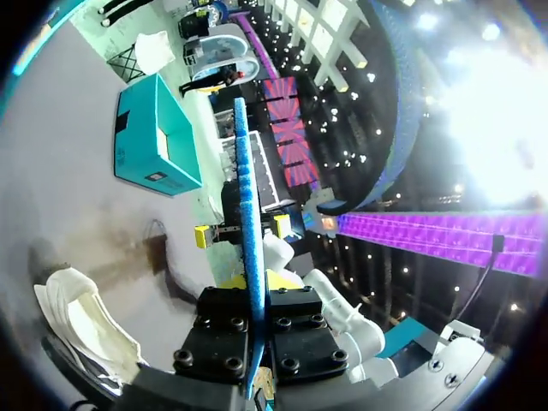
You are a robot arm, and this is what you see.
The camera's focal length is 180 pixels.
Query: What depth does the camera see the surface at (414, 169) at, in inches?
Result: 130.7 inches
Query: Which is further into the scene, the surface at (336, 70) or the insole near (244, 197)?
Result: The surface at (336, 70)
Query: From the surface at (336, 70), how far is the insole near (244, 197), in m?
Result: 6.347 metres
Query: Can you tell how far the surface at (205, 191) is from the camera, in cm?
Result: 397.9 centimetres
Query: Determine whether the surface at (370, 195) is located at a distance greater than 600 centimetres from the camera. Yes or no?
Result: No
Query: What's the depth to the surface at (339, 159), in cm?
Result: 597.4 centimetres
